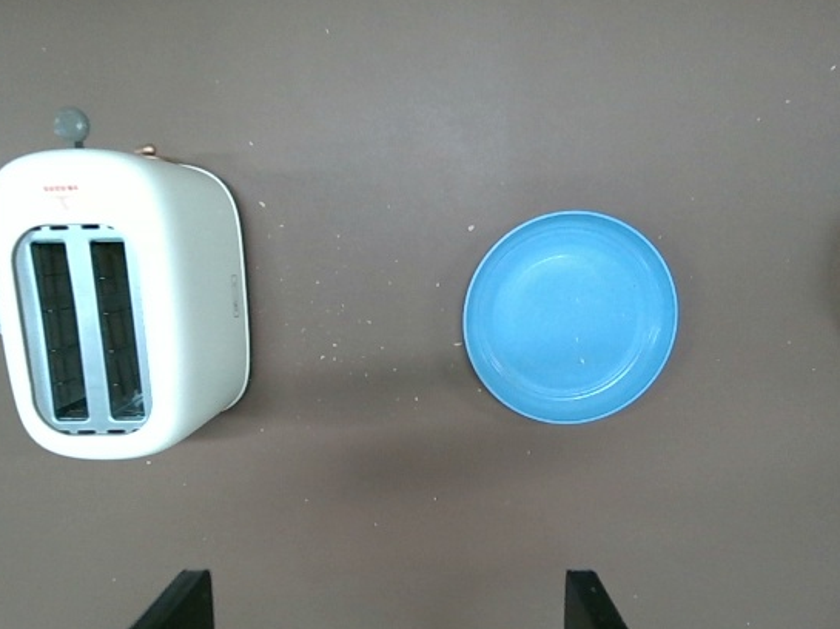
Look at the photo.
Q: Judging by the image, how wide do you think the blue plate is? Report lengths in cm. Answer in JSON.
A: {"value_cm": 19.7}
